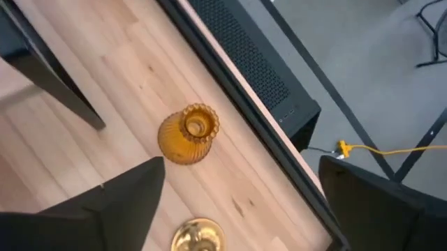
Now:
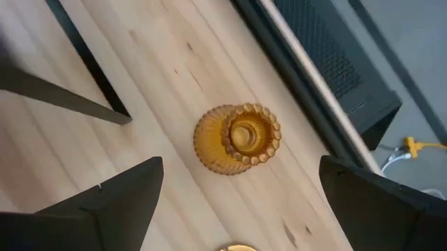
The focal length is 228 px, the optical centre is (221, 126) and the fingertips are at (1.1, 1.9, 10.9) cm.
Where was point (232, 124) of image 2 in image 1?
[186, 118]
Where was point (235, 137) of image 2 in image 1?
[189, 130]
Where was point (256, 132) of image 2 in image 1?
[204, 124]
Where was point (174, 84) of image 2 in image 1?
[139, 96]
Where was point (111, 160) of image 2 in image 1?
[89, 160]
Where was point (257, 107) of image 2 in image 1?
[202, 105]
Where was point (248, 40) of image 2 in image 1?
[195, 62]
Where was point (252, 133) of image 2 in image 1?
[201, 125]
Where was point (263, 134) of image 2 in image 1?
[208, 125]
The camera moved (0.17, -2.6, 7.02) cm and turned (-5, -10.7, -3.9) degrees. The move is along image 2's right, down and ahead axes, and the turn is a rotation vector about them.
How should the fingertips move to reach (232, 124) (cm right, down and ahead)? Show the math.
Match in image 1: (186, 118)
Lens distortion: small
Corrected for the turn = (186, 118) rotated by (5, 10.7, 3.9) degrees = (230, 97)
Parallax in y = 97 − 124 = -27 px
Pixels from centre = 97 − 126 = -29 px
Depth = (focal length × move down − pixels from centre × move ahead) ÷ parallax = (228 × (-2.6) − (-29) × 7.02) ÷ (-27) = (-592.8 − (-203.58)) ÷ (-27) = -389.22 ÷ (-27) = 14.4 cm
Right of the camera = (x − centre x) × depth ÷ focal length = (232 − 221) × 14.4 ÷ 228 = 0.7 cm
Down from the camera = (y − centre y) × depth ÷ focal length = (124 − 126) × 14.4 ÷ 228 = -0.1 cm
Offset = (right, down, depth) − fingertips = (0.7, -0.1, 14.4) − (1.1, 1.9, 10.9) = (-0.4, -2.0, 3.5) cm
Between the fingers? no
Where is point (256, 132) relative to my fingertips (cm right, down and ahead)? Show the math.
Match in image 1: (204, 124)
Lens distortion: small
Corrected for the turn = (204, 124) rotated by (5, 10.7, 3.9) degrees = (248, 104)
Parallax in y = 104 − 132 = -28 px
Pixels from centre = 104 − 126 = -22 px
Depth = (focal length × move down − pixels from centre × move ahead) ÷ parallax = (228 × (-2.6) − (-22) × 7.02) ÷ (-28) = (-592.8 − (-154.44)) ÷ (-28) = -438.36 ÷ (-28) = 15.7 cm
Right of the camera = (x − centre x) × depth ÷ focal length = (256 − 221) × 15.7 ÷ 228 = 2.4 cm
Down from the camera = (y − centre y) × depth ÷ focal length = (132 − 126) × 15.7 ÷ 228 = 0.4 cm
Offset = (right, down, depth) − fingertips = (2.4, 0.4, 15.7) − (1.1, 1.9, 10.9) = (1.3, -1.5, 4.8) cm
Between the fingers? no
